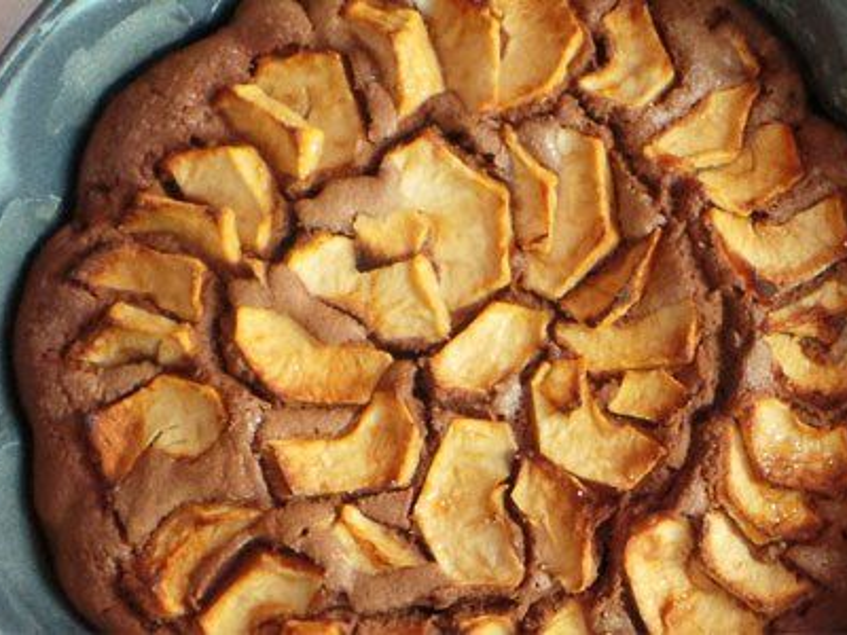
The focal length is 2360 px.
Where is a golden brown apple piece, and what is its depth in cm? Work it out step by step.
Pixel: (572, 214)
Edges: (560, 297), (583, 134)
Span in the image = √((583 − 560)² + (297 − 134)²) = 165 px
True span ≈ 4.1 cm
Distance = focal length × true span ÷ span in the image = 2360 × 4.1 ÷ 165 = 58.6 cm
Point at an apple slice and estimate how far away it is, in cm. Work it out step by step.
Pixel: (471, 506)
Edges: (464, 420), (477, 583)
Span in the image = √((477 − 464)² + (583 − 420)²) = 164 px
True span ≈ 4.0 cm
Distance = focal length × true span ÷ span in the image = 2360 × 4.0 ÷ 164 = 57.6 cm
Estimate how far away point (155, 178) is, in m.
0.572
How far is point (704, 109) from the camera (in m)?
0.597
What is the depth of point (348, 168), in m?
0.575
